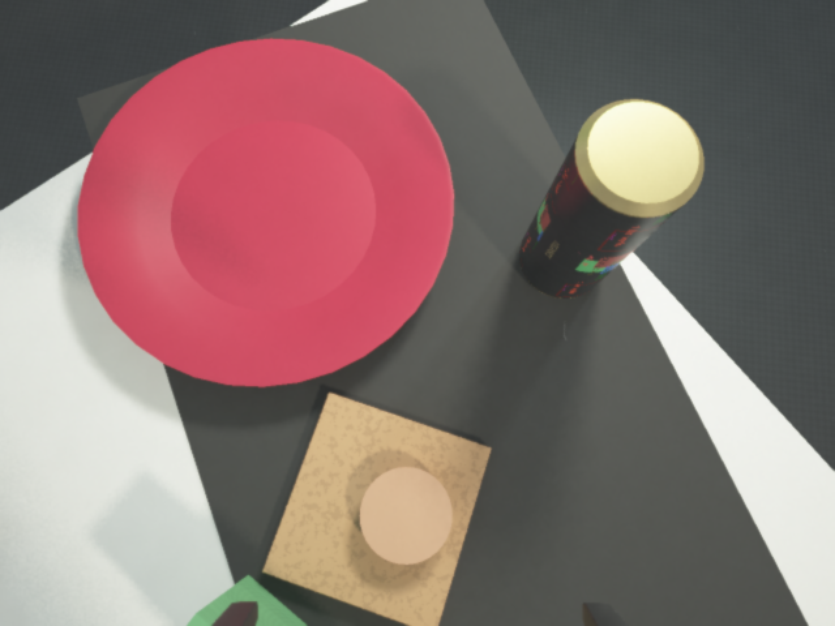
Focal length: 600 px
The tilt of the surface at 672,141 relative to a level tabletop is 0°.
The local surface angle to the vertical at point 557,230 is 0°.
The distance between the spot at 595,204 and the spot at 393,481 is 6.9 inches.
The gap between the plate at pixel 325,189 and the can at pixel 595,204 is 1.7 inches.
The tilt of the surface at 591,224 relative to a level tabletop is 90°.
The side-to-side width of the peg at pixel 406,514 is 1.9 inches.
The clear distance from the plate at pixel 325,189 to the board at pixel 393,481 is 0.6 inches.
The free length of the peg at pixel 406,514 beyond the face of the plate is 0.5 inches.
